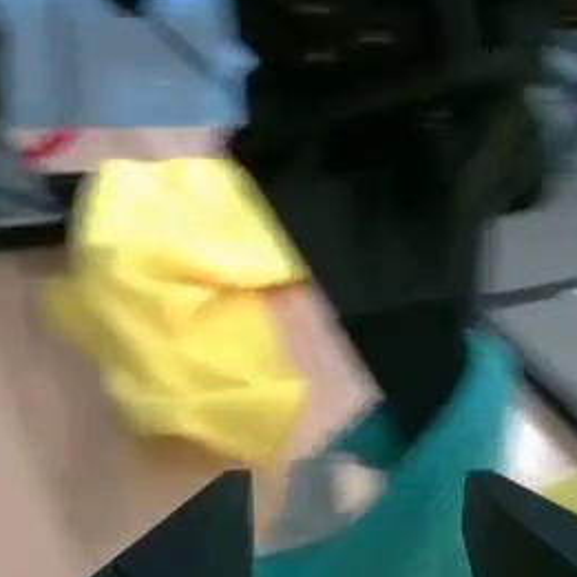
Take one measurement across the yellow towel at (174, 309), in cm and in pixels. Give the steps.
Actual size ≈ 15.2 cm
Opposite edges: (49, 309), (266, 309)
Size in pixels = 266 - 49 = 217 px
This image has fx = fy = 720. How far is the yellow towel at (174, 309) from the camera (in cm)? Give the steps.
Distance = focal length * actual size / size in pixels = 720 * 15.2 / 217 = 50.4 cm
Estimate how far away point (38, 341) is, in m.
0.468
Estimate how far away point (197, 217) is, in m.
0.580
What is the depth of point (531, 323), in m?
2.215
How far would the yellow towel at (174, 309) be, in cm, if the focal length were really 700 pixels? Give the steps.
Distance = focal length * actual size / size in pixels = 700 * 15.2 / 217 = 49.0 cm
